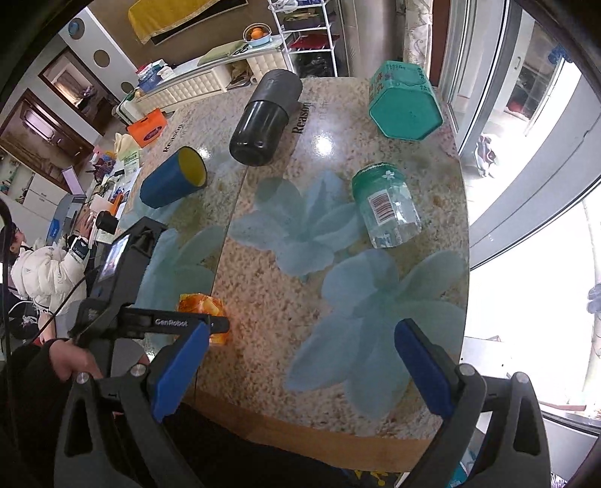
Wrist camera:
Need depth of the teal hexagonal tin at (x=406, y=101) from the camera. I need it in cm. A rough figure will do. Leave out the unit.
23
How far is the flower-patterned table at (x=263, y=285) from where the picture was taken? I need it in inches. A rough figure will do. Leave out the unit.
11
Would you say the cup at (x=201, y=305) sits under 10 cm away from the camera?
no
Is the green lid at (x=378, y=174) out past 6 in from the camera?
yes
